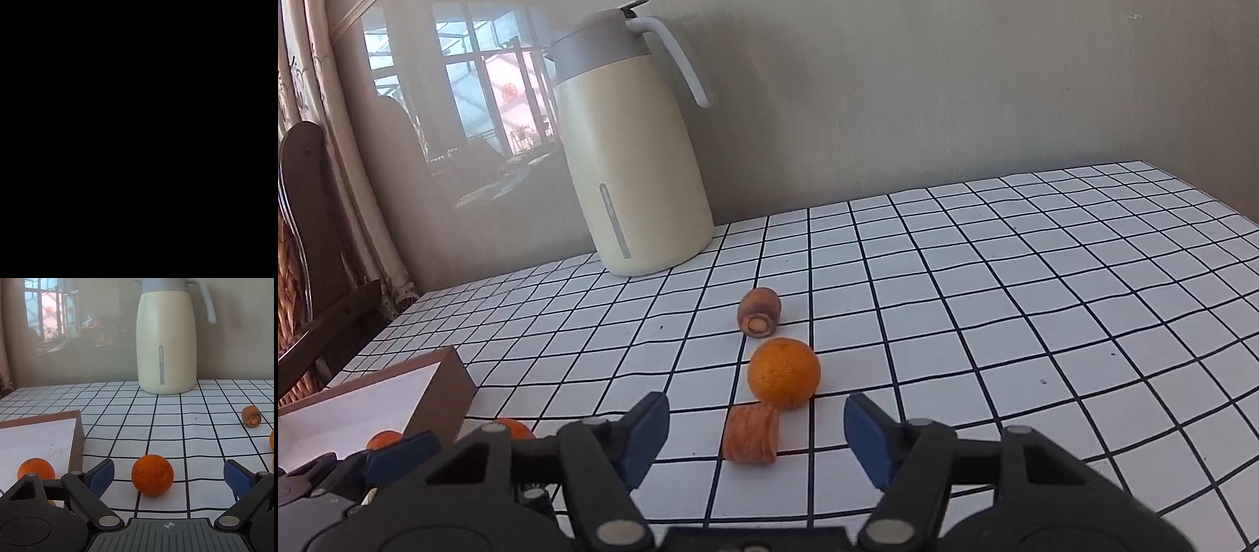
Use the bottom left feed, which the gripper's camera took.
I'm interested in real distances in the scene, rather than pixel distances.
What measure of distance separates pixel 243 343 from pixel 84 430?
446mm

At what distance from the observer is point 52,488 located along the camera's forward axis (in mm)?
92

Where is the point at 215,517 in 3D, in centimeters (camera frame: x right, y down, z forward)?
(6.5, 8.9, 15.2)

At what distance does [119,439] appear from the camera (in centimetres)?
28.7

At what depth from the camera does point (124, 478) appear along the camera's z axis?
21.6 cm

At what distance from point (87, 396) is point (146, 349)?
168 millimetres

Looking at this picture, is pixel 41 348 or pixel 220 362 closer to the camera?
pixel 220 362

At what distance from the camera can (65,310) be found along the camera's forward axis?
517mm

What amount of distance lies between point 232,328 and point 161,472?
455mm

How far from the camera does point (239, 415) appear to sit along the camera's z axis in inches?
12.27

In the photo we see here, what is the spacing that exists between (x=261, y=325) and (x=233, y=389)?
21.8cm

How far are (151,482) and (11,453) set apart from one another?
0.728 feet

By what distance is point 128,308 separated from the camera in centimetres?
48.9

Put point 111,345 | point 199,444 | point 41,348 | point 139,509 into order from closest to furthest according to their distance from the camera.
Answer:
point 139,509 → point 199,444 → point 111,345 → point 41,348

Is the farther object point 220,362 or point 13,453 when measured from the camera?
point 220,362

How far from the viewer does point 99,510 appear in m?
0.070

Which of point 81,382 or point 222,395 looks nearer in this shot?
point 222,395

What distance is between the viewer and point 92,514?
0.221 ft

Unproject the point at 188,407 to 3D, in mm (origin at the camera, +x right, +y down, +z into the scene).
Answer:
(92, -14, 361)

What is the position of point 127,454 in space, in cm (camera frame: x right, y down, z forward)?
(-1.3, 5.0, 25.4)

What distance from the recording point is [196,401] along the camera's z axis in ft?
1.253

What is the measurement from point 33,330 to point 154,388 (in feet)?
1.487

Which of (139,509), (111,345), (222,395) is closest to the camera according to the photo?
(139,509)
